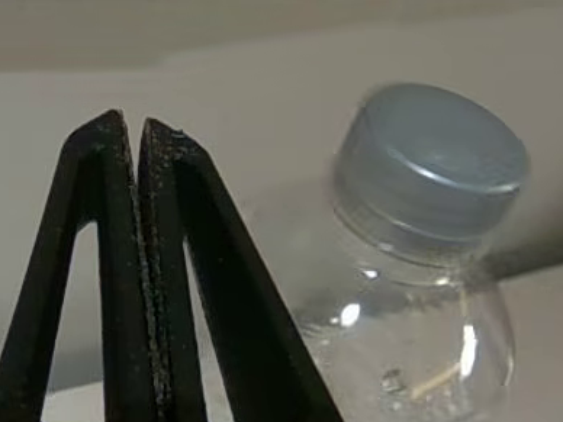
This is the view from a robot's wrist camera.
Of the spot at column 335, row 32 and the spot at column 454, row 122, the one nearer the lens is the spot at column 454, row 122.
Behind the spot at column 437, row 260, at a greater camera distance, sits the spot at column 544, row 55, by 20.2 cm.
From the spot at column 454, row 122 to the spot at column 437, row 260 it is 2.6 cm.
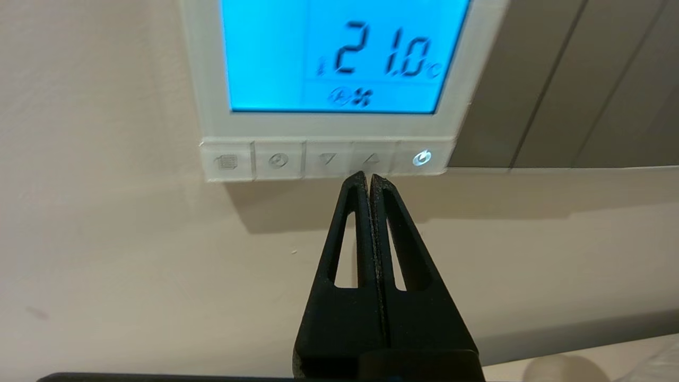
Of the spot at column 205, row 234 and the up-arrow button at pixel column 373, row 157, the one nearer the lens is the up-arrow button at pixel column 373, row 157.
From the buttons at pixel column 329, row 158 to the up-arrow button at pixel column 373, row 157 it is 1.5 cm.
